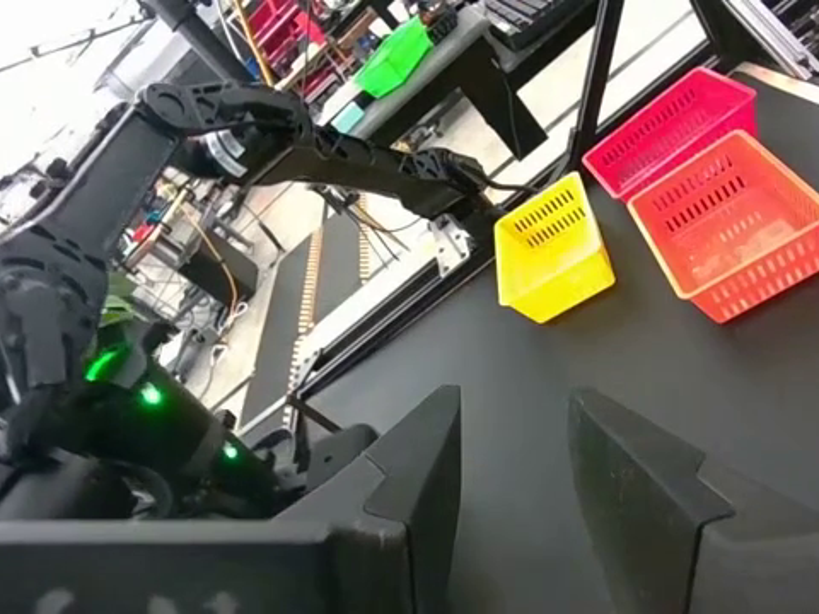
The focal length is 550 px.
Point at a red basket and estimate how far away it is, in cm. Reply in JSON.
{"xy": [702, 110], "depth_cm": 58.4}
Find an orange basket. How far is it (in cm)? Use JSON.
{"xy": [731, 219], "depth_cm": 48.8}
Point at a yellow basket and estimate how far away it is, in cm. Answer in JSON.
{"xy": [541, 287], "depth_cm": 53.6}
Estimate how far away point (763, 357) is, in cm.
38.2
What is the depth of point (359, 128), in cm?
103.8
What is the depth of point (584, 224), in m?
0.62
